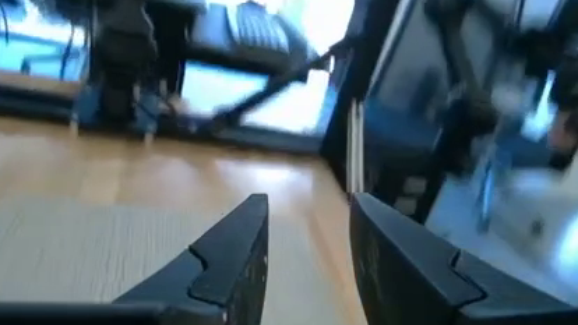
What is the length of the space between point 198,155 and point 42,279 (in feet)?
0.988

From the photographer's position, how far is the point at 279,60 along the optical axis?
3.246 ft

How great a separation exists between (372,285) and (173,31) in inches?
37.13

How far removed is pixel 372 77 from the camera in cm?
71.1

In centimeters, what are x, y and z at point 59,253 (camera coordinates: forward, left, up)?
(43.2, 22.2, -8.8)

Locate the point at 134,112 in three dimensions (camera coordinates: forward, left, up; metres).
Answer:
(0.669, 0.233, 0.076)

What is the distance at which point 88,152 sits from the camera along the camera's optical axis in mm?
592

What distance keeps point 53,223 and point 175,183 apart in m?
0.162

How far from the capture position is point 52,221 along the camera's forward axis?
0.466 metres

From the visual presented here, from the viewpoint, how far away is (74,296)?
15.58 inches

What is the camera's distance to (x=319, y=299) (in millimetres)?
480

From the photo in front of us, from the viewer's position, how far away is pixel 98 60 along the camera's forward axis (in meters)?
0.615

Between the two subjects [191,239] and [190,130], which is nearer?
[191,239]

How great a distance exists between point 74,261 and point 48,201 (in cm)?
9.9

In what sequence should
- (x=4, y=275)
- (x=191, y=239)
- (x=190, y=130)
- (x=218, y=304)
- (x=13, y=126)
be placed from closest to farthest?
(x=218, y=304) → (x=4, y=275) → (x=191, y=239) → (x=13, y=126) → (x=190, y=130)

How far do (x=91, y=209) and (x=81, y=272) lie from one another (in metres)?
0.095

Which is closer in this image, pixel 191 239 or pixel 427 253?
pixel 427 253

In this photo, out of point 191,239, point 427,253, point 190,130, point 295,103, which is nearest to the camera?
point 427,253

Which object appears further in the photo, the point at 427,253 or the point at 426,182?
the point at 426,182

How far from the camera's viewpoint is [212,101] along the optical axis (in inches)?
31.36

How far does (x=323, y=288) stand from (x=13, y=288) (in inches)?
11.70

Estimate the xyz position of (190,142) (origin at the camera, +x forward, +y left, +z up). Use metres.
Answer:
(0.692, 0.152, 0.031)

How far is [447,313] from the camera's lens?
0.234 ft
